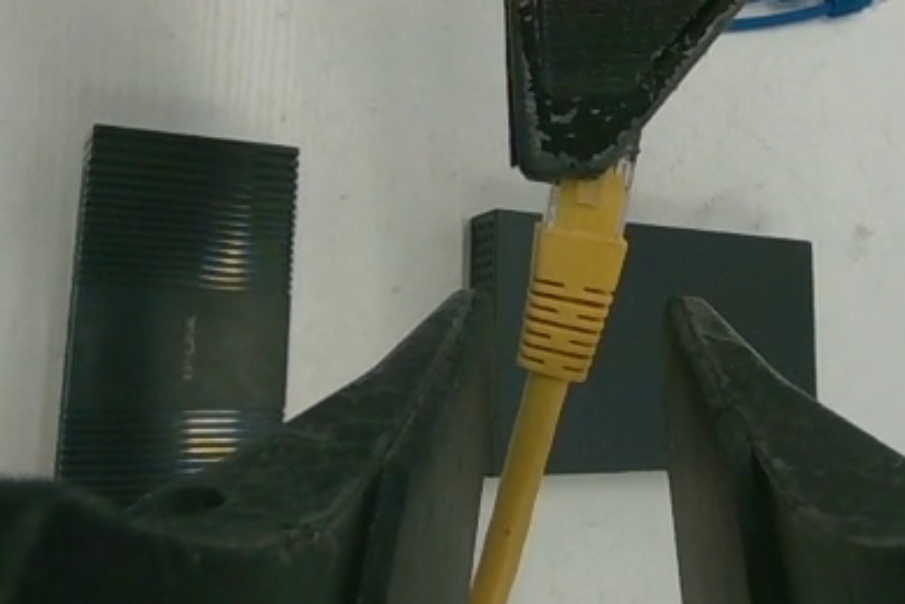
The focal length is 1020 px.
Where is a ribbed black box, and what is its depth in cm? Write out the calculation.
Pixel: (171, 399)
Opposite edges: (72, 310), (288, 330)
Apparent size = √((288 − 72)² + (330 − 310)²) = 217 px
Physical size ≈ 6.5 cm
Depth = focal length × physical size / apparent size = 1020 × 6.5 / 217 = 30.6 cm
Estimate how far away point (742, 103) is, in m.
0.492
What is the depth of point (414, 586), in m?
0.084
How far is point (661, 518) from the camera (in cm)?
42.8
